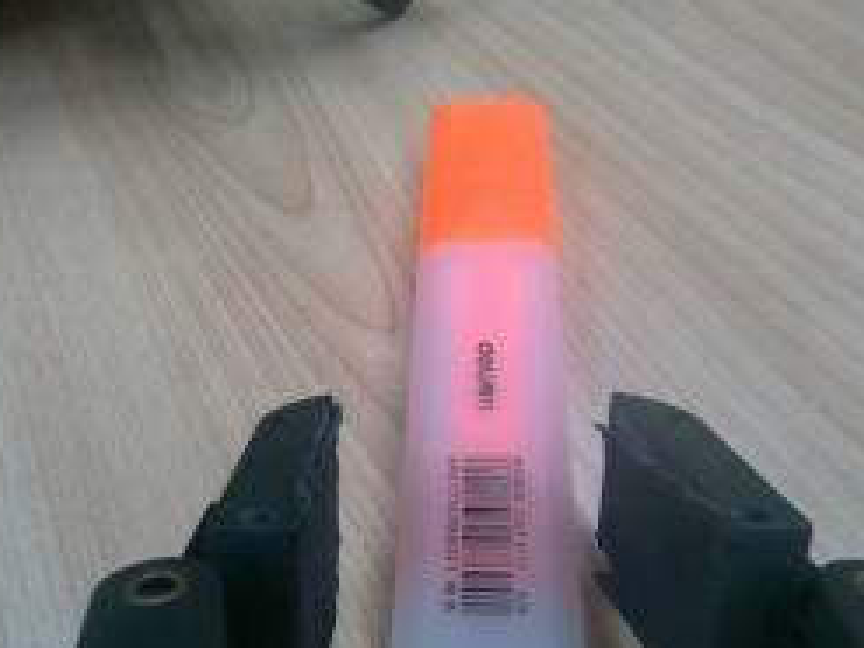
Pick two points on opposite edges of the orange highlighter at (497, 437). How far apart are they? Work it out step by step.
Real size ~ 2.4 cm
Opposite edges: (407, 437), (568, 437)
Size in the image = 568 - 407 = 161 px
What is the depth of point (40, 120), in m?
0.193
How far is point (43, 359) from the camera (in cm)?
14.9
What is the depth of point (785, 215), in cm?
14.9
